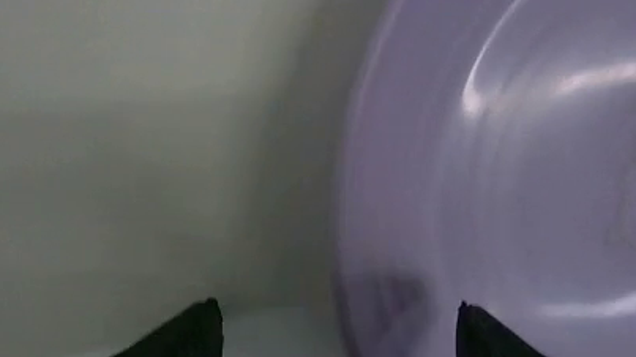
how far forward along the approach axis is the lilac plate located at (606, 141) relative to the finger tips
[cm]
Around 3.2 centimeters to go.
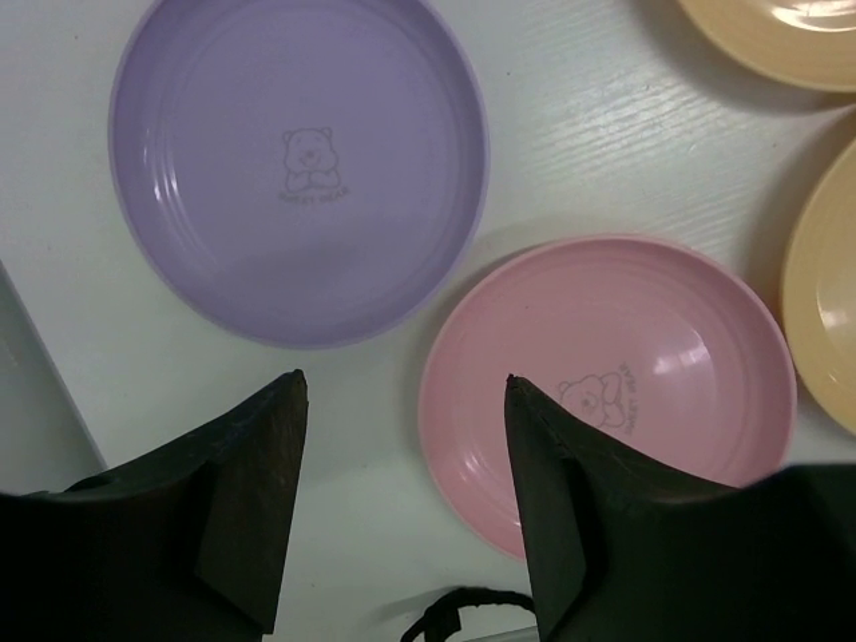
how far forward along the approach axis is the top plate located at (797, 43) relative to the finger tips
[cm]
Around 17.6 centimeters to go.
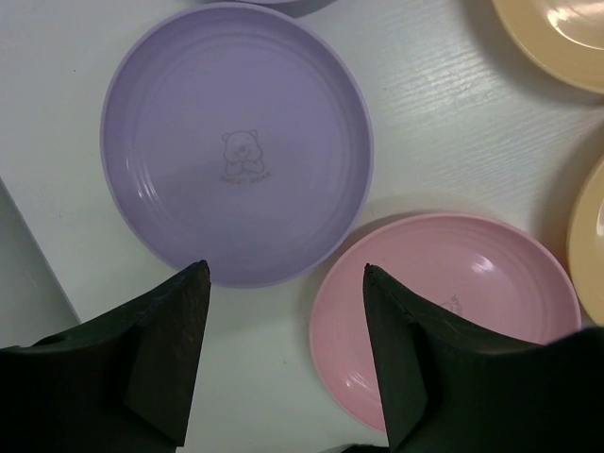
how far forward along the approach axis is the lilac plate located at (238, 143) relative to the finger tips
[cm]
Around 15.0 centimeters to go.
